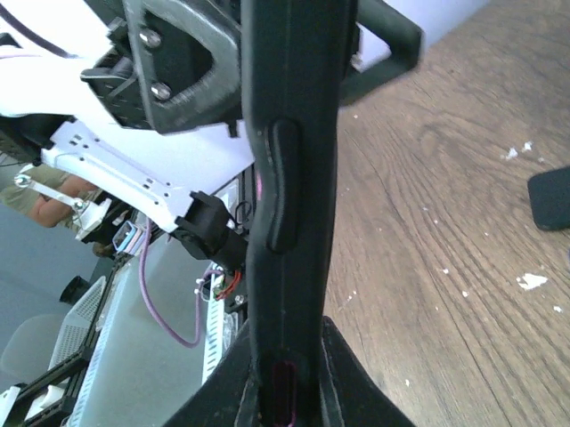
**Question:** Quick one: the spot at x=81, y=393 or the spot at x=219, y=221, which is farther out from the camera? Format: JSON
**Answer:** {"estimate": "spot at x=81, y=393"}

**Question:** Work out how far the spot at x=35, y=402 is from the spot at x=365, y=260. Answer in meters. Format: JSON
**Answer:** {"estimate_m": 0.863}

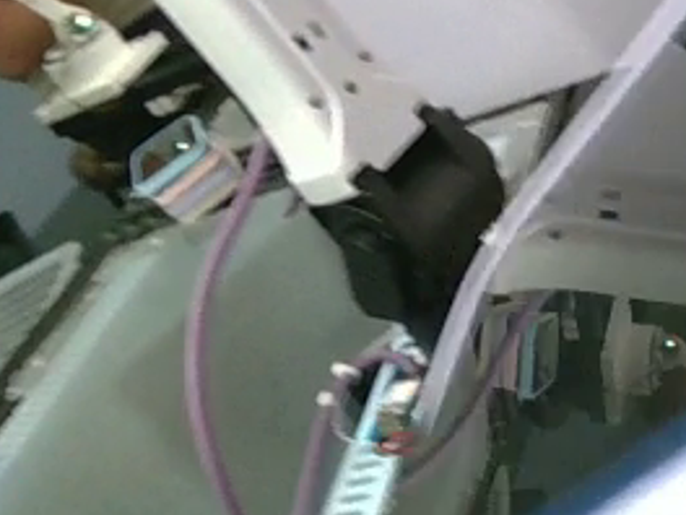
**Question:** Quick one: the spot at x=393, y=375 or the spot at x=139, y=198, which is farther out from the camera? Format: JSON
**Answer:** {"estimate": "spot at x=139, y=198"}

**Question:** Work out how far the spot at x=55, y=22 is from the spot at x=302, y=329. Answer in meters. Format: JSON
**Answer:** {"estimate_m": 0.933}

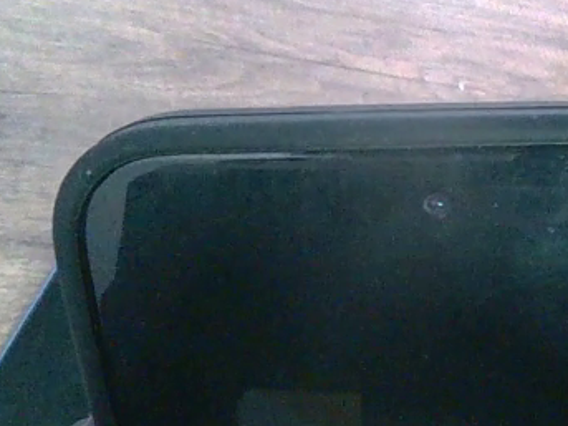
**Question:** Work out how far the spot at x=174, y=338 is from the spot at x=502, y=269. Answer in meters. Format: JSON
**Answer:** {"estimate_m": 0.042}

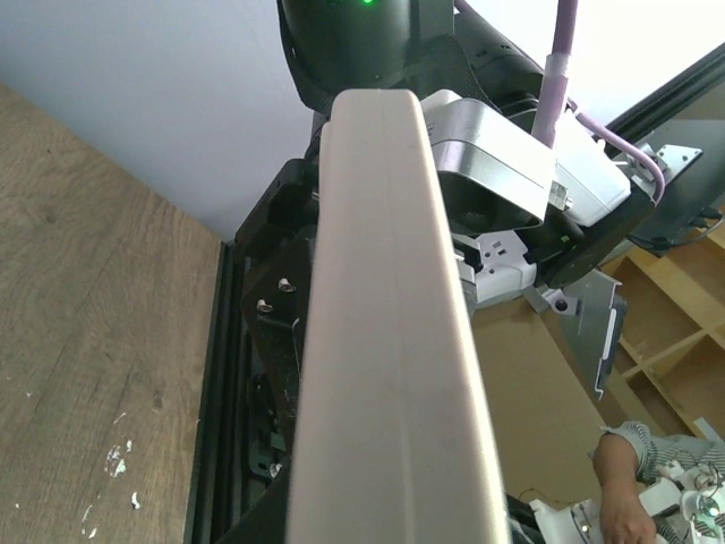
**Question:** Work out how far the spot at x=431, y=43 is from the spot at x=199, y=240. Answer in meters. Format: JSON
**Answer:** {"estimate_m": 0.491}

